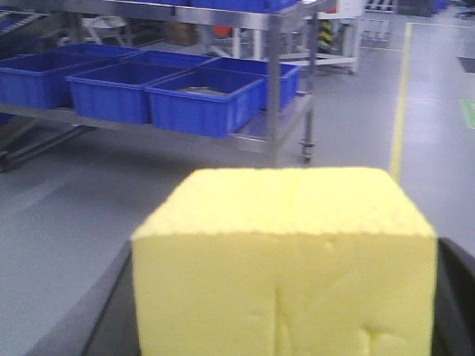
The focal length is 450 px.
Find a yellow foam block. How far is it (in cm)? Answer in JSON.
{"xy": [284, 271], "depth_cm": 7.7}
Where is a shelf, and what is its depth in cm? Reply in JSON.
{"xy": [273, 81], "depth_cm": 167.7}
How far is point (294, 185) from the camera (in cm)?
9.5
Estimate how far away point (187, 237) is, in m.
0.077
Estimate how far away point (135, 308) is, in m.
0.085
